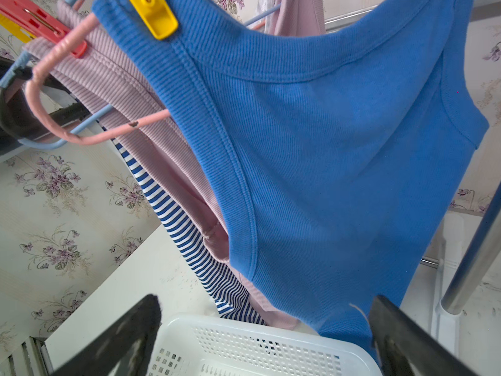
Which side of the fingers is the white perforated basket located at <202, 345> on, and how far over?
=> That's 4 in left.
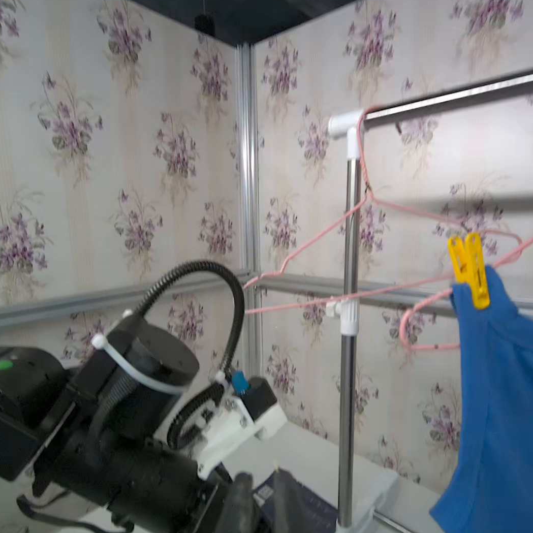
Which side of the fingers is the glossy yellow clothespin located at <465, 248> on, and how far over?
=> That's 6 in right.
